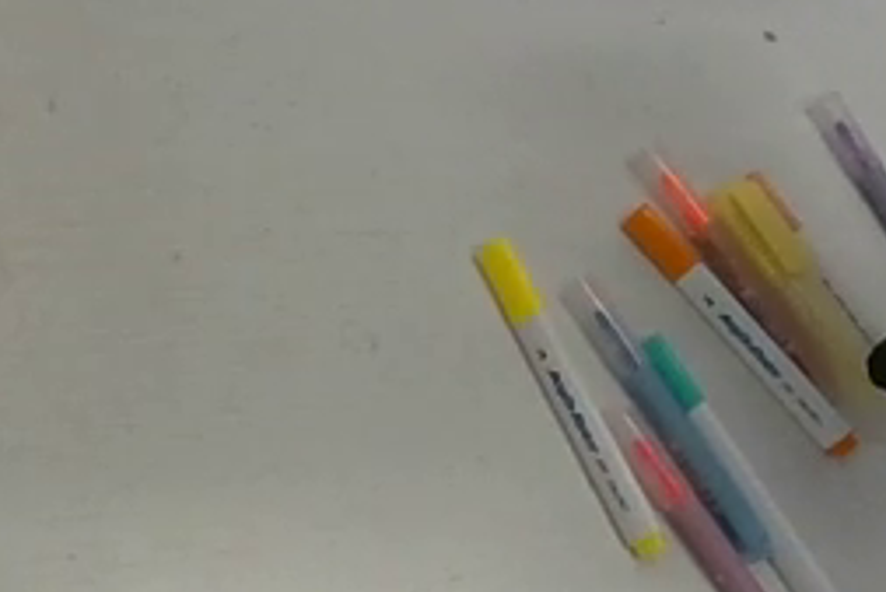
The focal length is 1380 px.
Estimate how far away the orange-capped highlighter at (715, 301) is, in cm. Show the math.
Actual size ~ 12.4 cm
Edges: (632, 211), (852, 451)
Apparent size = sqrt((852 - 632)**2 + (451 - 211)**2) = 326 px
Distance from the camera = focal length * actual size / apparent size = 1380 * 12.4 / 326 = 52.5 cm
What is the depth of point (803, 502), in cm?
51.4
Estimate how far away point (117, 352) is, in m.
0.421
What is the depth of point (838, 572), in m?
0.510
